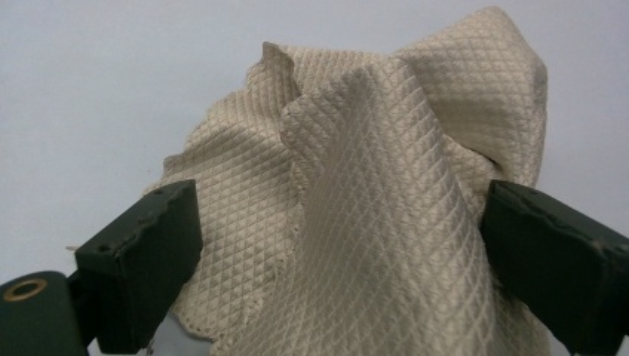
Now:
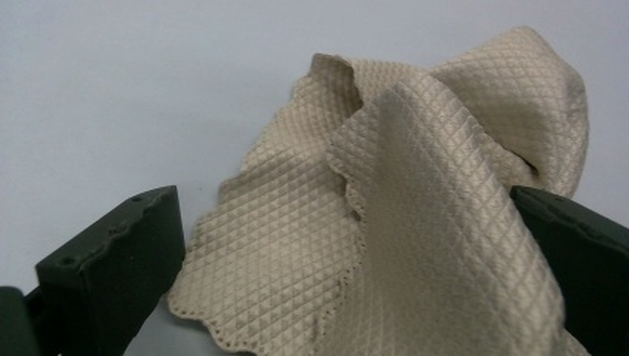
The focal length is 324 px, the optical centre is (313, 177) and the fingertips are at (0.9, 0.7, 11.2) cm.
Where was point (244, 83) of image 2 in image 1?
[200, 74]
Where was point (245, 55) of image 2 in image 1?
[205, 48]
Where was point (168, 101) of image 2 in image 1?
[129, 92]
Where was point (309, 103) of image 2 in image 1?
[261, 90]
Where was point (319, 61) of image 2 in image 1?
[270, 49]
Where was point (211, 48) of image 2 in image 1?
[173, 43]
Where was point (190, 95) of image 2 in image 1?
[149, 86]
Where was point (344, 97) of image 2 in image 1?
[290, 87]
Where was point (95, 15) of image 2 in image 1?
[74, 16]
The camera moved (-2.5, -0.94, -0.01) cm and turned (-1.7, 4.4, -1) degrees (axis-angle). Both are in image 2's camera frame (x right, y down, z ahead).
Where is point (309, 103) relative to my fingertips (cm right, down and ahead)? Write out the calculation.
Same point in image 1: (261, 90)
Lens distortion: small
With the camera's turn undone = (261, 90) rotated by (1.7, -4.4, 1) degrees = (236, 77)
Shift in x = 236 - 309 = -73 px
Pixels from centre = 236 - 313 = -77 px
Depth = (focal length * move right - pixels from centre * move ahead) / shift = (324 * (-2.5) - (-77) * (-0.01)) / (-73) = (-810 - 0.77) / (-73) = -810.77 / (-73) = 11.1 cm
Right of the camera = (x - centre x) * depth / focal length = (309 - 313) * 11.1 / 324 = -0.1 cm
Down from the camera = (y - centre y) * depth / focal length = (103 - 177) * 11.1 / 324 = -2.5 cm
Offset = (right, down, depth) - fingertips = (-0.1, -2.5, 11.1) - (0.9, 0.7, 11.2) = (-1.0, -3.2, -0.1) cm
Between the fingers? no
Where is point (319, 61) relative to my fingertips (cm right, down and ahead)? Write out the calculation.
Same point in image 1: (270, 49)
Lens distortion: small
With the camera's turn undone = (270, 49) rotated by (1.7, -4.4, 1) degrees = (246, 35)
Shift in x = 246 - 319 = -73 px
Pixels from centre = 246 - 313 = -67 px
Depth = (focal length * move right - pixels from centre * move ahead) / shift = (324 * (-2.5) - (-67) * (-0.01)) / (-73) = (-810 - 0.67) / (-73) = -810.67 / (-73) = 11.1 cm
Right of the camera = (x - centre x) * depth / focal length = (319 - 313) * 11.1 / 324 = 0.2 cm
Down from the camera = (y - centre y) * depth / focal length = (61 - 177) * 11.1 / 324 = -4.0 cm
Offset = (right, down, depth) - fingertips = (0.2, -4.0, 11.1) - (0.9, 0.7, 11.2) = (-0.7, -4.7, -0.1) cm
Between the fingers? no
